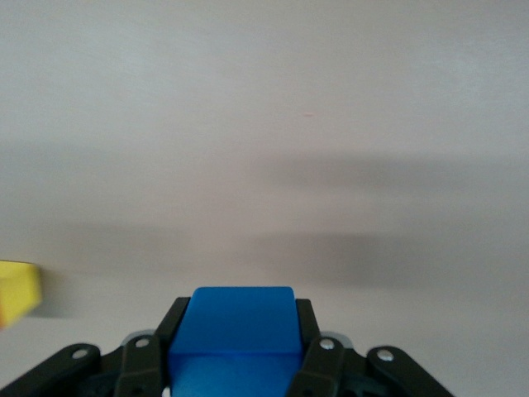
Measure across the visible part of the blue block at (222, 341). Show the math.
Real size ~ 4.8 cm
Edges: (172, 341), (301, 341)
Apparent size = 301 - 172 = 129 px
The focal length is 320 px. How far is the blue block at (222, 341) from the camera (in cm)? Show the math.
Depth = focal length * real size / apparent size = 320 * 4.8 / 129 = 11.9 cm
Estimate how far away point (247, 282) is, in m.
0.353
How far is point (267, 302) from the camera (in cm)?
14.8
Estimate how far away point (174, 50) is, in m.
0.292
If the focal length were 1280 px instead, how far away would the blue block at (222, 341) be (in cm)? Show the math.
Depth = focal length * real size / apparent size = 1280 * 4.8 / 129 = 47.6 cm
